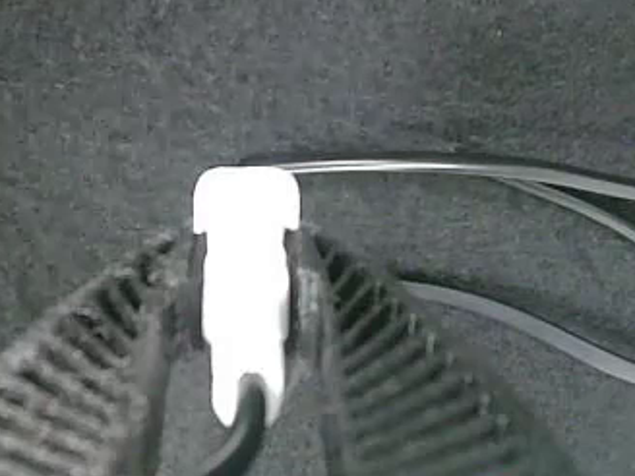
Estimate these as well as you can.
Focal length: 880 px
Q1. The small white two-prong plug at 246,293 or the surface at 453,134, which one's closer? Reply in plain English.
A1. the small white two-prong plug at 246,293

Q2. depth of the surface at 570,438
Reply in plain English.
A2. The camera is 220 mm from the surface at 570,438.

Q3. For this photo, is the surface at 372,289 or the surface at 612,401 closer to the camera? Reply in plain English.
A3. Should be the surface at 372,289.

